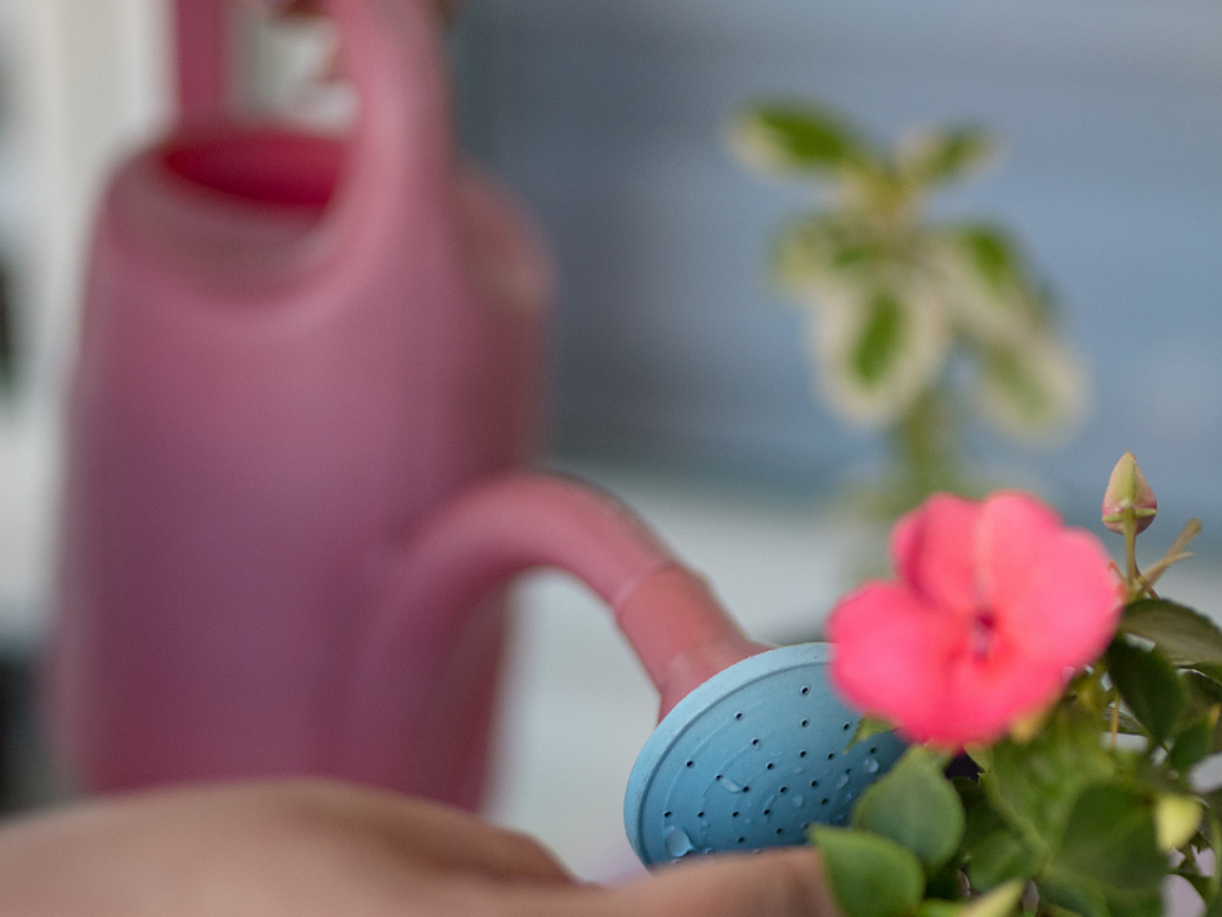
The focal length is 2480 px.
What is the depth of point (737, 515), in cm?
121.4
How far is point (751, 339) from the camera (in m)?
1.24
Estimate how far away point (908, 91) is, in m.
1.18
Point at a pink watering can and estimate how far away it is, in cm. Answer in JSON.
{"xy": [368, 475], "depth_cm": 68.7}
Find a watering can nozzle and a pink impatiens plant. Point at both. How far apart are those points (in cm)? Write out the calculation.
Watering can nozzle: pixel (686, 639), depth: about 51.1 cm
Pink impatiens plant: pixel (1036, 849), depth: about 43.2 cm
Gap in the image plane: about 7.9 cm
Depth gap = 51.1 - 43.2 = 7.9 cm
Total distance = sqrt(gap in the image plane^2 + depth gap^2) = sqrt(7.9^2 + 7.9^2) = 11.2 cm
